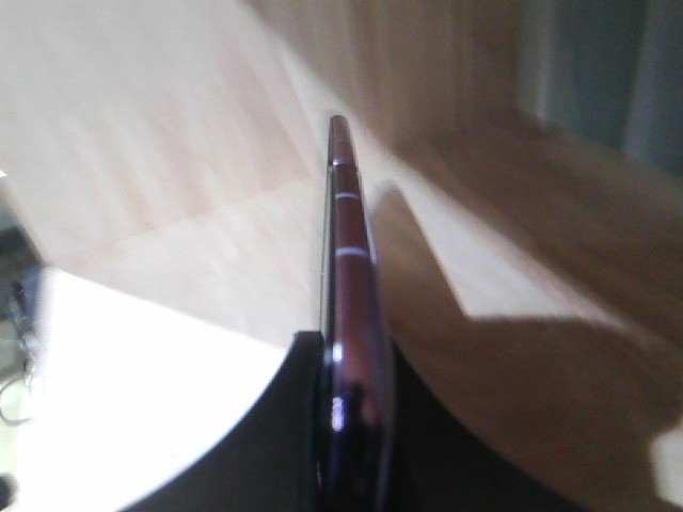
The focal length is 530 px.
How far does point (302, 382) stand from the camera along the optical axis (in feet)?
0.303

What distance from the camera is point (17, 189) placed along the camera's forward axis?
25.9cm

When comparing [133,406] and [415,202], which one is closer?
[133,406]

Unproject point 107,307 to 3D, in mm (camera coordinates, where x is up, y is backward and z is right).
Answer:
(-33, -252, -111)

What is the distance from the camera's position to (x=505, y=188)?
286mm

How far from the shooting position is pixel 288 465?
6.9 centimetres

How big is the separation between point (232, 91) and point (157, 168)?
5.7cm

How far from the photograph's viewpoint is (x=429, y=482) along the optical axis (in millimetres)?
64

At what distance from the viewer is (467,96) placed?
346 millimetres

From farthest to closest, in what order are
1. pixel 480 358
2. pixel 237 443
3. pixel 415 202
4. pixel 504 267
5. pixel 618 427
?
pixel 415 202
pixel 504 267
pixel 480 358
pixel 618 427
pixel 237 443

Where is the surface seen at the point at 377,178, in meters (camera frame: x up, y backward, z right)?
(0.036, -0.317, 0.021)

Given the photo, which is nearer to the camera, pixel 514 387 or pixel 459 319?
pixel 514 387

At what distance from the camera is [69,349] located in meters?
0.232

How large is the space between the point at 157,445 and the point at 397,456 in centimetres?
13.6

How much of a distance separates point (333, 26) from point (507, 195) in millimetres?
130

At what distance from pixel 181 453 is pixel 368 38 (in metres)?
0.231

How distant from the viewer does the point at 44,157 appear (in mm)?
257

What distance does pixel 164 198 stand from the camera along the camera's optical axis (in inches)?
11.50

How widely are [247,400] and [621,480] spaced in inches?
4.78

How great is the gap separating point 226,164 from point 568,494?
227mm

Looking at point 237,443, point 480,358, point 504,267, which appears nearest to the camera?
point 237,443

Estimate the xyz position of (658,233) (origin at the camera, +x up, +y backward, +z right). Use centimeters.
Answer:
(0.2, -23.5, 14.0)

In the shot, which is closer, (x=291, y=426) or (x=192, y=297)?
(x=291, y=426)
